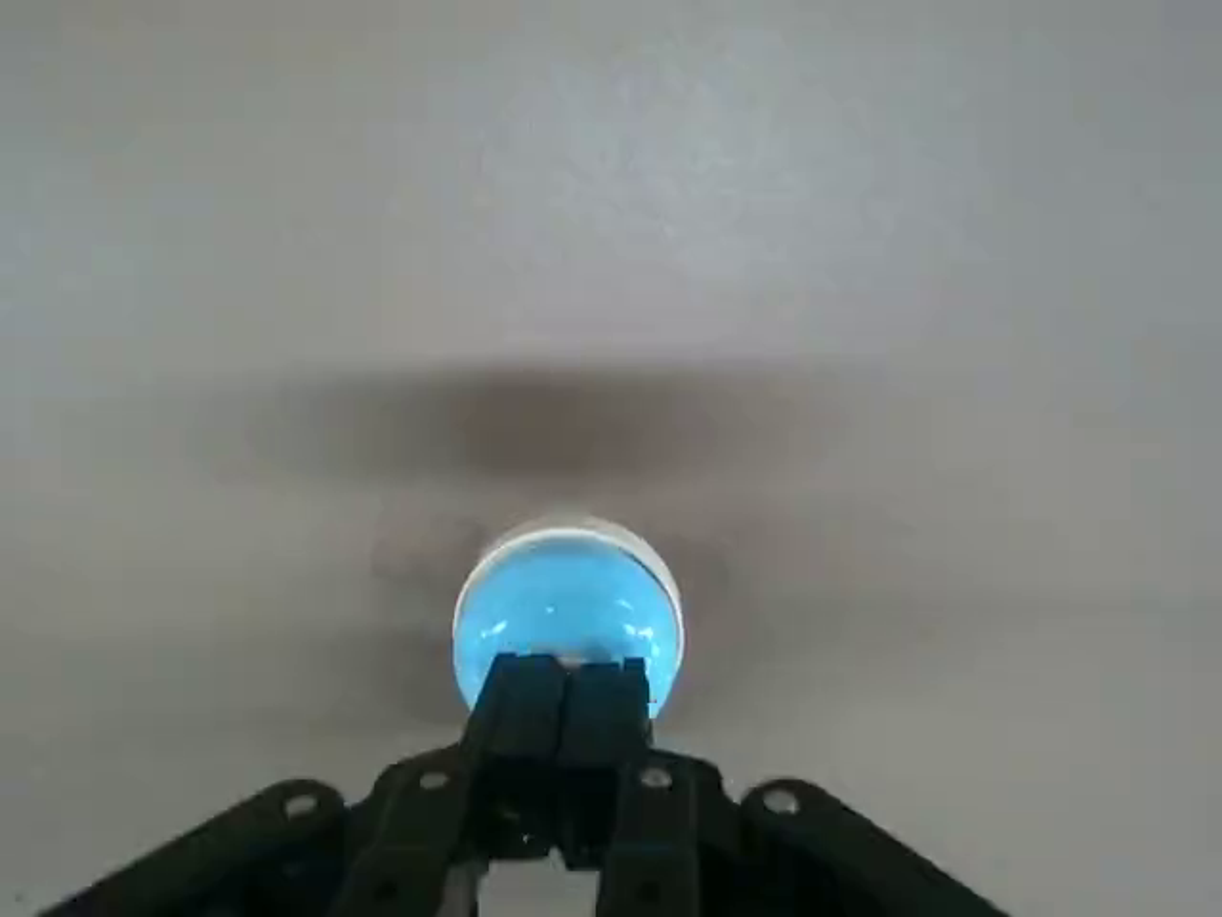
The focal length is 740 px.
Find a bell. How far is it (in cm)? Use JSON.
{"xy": [568, 616], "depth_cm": 17.7}
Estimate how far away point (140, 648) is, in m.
0.21
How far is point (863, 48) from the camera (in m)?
0.18
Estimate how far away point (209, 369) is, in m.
0.20
